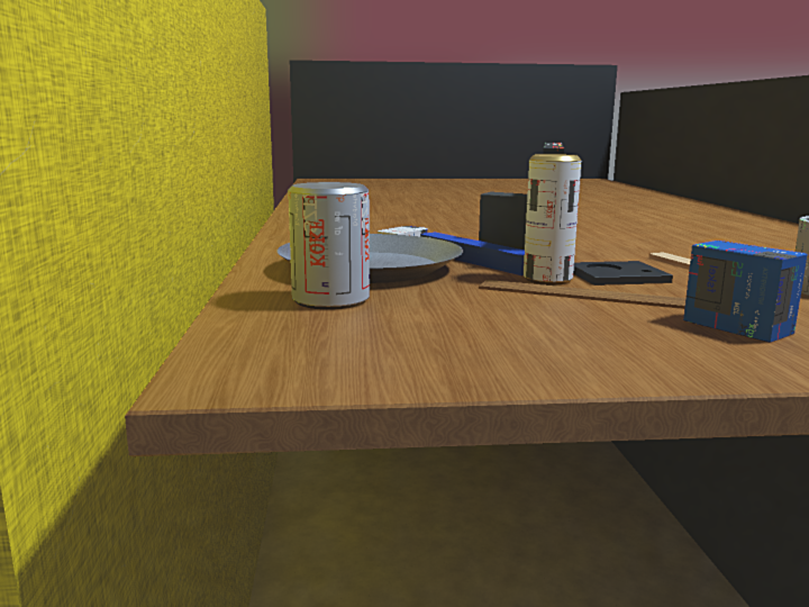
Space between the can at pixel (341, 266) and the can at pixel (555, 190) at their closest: 0.183m
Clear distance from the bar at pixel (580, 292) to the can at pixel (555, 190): 0.011m
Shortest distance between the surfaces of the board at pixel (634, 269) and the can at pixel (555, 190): 0.014m
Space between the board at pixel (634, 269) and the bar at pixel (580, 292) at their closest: 0.033m
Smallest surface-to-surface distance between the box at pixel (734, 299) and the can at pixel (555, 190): 0.151m
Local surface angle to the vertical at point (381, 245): 57°
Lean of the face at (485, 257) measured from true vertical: 0°
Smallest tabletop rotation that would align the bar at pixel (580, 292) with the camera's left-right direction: 22°
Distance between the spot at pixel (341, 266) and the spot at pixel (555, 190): 0.243m
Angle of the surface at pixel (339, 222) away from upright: 0°
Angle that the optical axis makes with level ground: 15°
